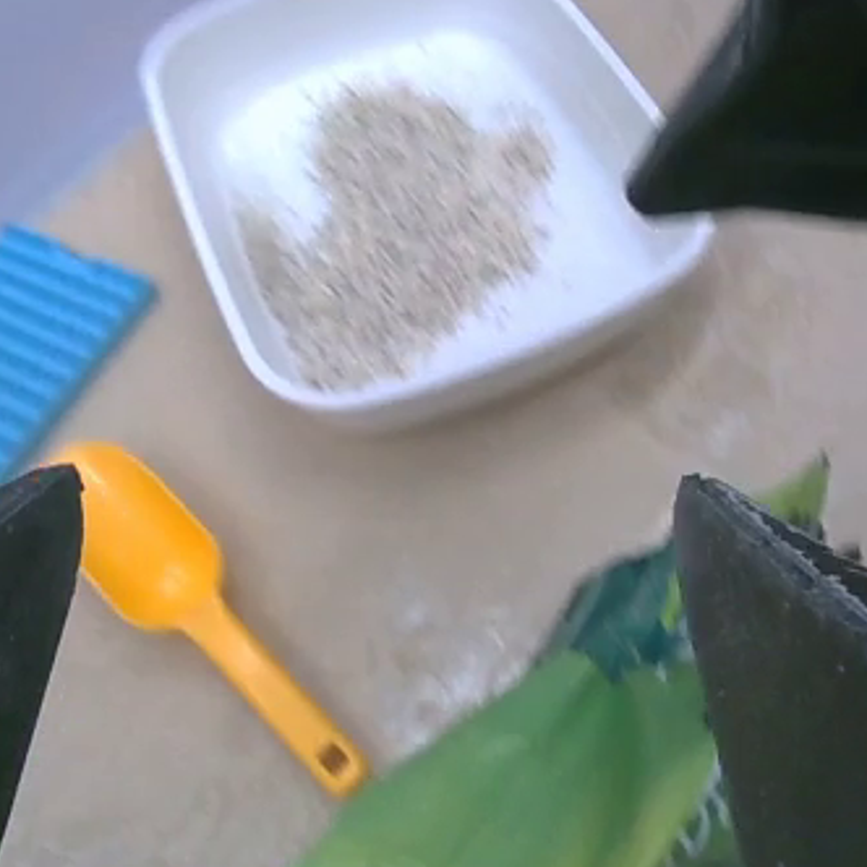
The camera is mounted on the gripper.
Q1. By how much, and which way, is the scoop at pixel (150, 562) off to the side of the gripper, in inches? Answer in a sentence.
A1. The side-to-side move that centers the gripper on the scoop at pixel (150, 562) is 5.1 inches left.

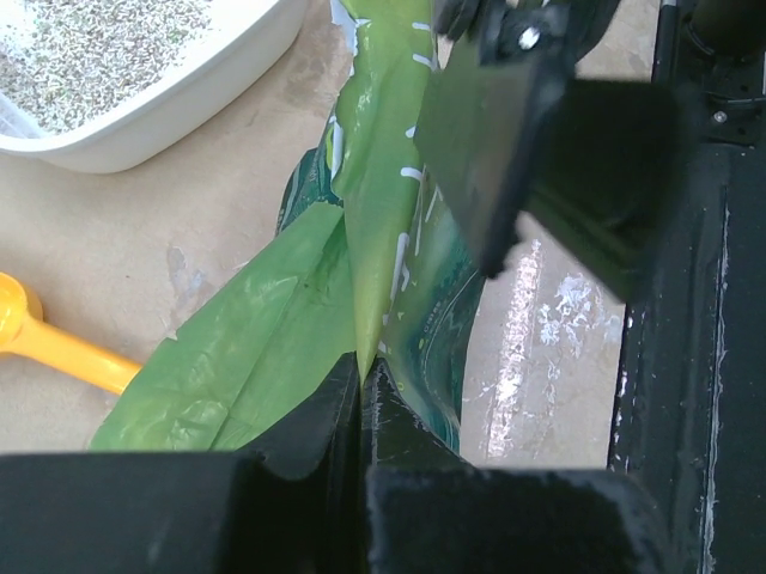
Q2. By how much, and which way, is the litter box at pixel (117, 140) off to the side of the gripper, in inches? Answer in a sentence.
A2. The side-to-side move that centers the gripper on the litter box at pixel (117, 140) is 6.8 inches left.

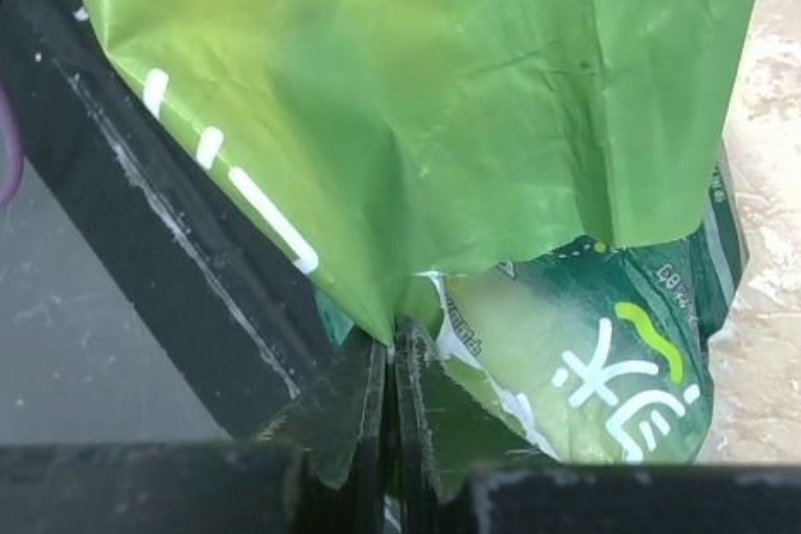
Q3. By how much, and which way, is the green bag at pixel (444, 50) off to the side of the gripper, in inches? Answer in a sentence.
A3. The side-to-side move that centers the gripper on the green bag at pixel (444, 50) is 0.4 inches right.

